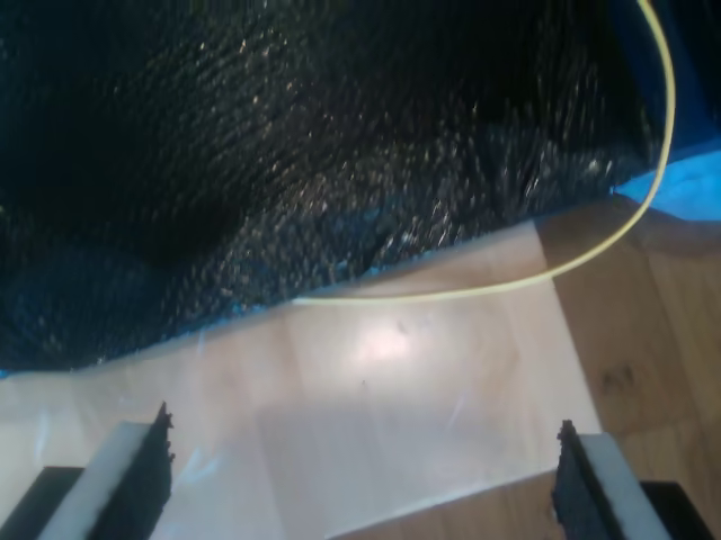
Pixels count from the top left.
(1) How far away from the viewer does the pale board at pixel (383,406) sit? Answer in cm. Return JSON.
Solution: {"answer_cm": 51.8}
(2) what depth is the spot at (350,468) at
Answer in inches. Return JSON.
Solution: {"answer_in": 20.2}
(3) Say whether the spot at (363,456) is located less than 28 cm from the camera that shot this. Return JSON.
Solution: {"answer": false}
